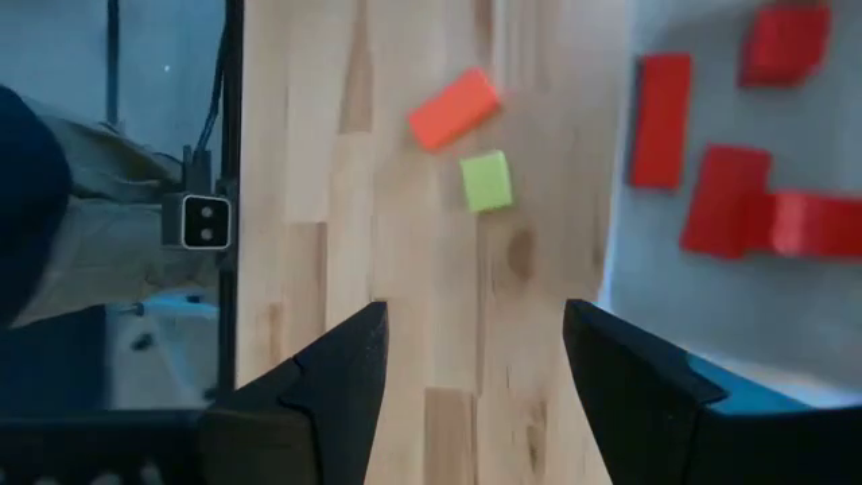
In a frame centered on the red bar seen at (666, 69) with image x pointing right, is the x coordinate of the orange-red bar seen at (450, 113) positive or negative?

Negative

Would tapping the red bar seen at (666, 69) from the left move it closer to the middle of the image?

No

